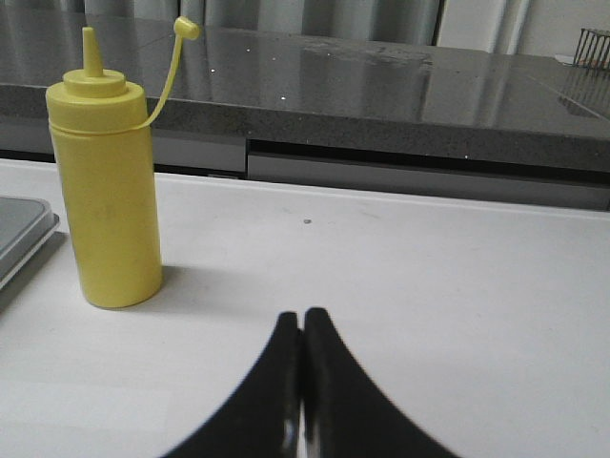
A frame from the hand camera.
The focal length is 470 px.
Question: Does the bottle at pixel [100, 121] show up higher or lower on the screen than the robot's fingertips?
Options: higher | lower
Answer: higher

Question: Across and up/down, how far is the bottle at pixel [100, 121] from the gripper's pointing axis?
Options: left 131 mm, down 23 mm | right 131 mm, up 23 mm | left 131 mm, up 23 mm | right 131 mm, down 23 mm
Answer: left 131 mm, up 23 mm

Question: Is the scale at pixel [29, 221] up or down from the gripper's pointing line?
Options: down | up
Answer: down

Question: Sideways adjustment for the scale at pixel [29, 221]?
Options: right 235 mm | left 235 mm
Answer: left 235 mm

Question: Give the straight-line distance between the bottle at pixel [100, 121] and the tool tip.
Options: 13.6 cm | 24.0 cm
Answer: 24.0 cm

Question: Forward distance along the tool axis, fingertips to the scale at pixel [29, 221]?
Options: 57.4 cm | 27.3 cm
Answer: 27.3 cm

